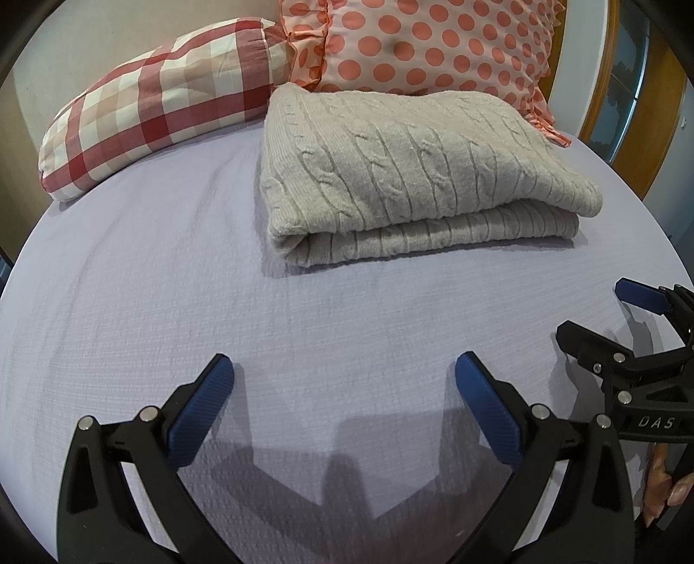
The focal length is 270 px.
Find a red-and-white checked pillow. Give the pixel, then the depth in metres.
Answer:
(156, 109), 0.199 metres

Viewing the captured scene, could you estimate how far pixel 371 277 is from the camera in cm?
14.5

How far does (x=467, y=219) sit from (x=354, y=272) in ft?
0.262

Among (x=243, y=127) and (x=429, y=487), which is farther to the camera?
(x=243, y=127)

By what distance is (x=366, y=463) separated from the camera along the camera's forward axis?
93 millimetres

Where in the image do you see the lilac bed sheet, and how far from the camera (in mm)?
(174,282), 140 mm

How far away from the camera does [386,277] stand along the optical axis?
14.5 cm

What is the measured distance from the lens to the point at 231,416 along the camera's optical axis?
10.2cm

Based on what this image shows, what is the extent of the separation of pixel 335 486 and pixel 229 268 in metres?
0.128

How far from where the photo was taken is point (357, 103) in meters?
0.166

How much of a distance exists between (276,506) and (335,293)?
109 millimetres

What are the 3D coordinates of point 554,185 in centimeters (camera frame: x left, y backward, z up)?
(-13.7, -12.5, 6.5)

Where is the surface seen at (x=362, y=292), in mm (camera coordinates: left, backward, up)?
(-9, -140, -4)

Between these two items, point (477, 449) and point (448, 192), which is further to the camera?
point (448, 192)

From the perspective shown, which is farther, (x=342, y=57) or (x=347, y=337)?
(x=342, y=57)

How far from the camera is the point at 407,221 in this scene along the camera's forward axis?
146mm

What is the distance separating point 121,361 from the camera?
0.108 m

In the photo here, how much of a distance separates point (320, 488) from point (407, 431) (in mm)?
45

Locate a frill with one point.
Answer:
(307, 54)

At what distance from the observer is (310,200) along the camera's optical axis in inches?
5.13

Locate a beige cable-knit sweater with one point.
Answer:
[399, 174]
